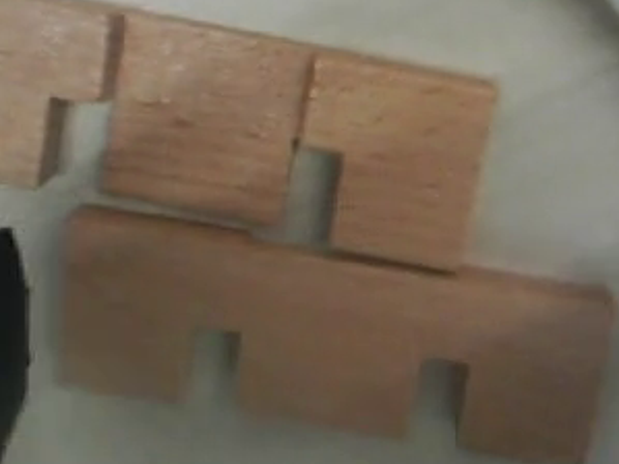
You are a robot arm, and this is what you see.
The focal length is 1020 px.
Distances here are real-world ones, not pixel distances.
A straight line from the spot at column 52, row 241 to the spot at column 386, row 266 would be 5 cm long.
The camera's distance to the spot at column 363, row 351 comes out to 14 cm.
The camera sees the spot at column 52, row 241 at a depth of 14 cm.
